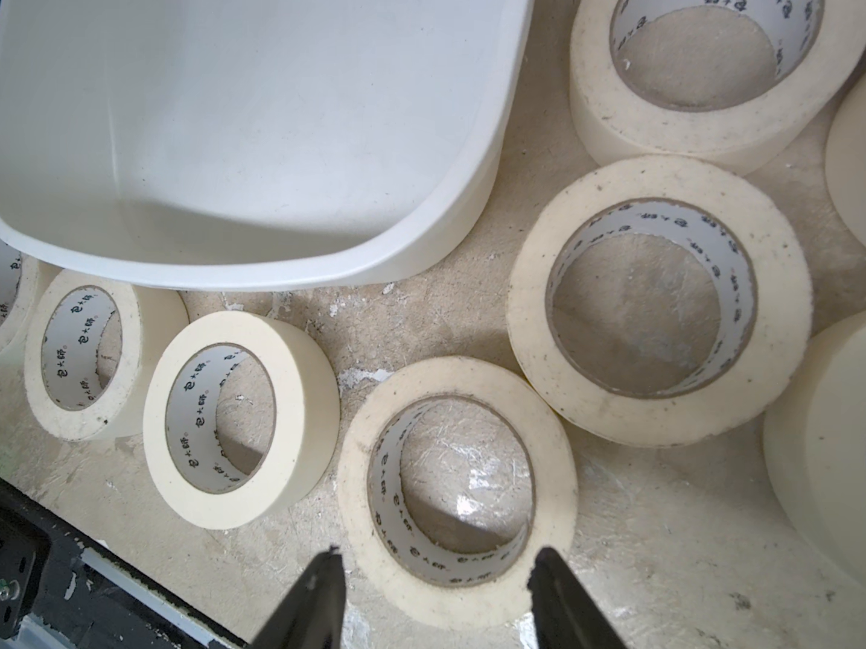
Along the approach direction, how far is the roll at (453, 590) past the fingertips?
2.2 inches ahead.
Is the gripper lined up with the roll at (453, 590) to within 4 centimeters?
nope
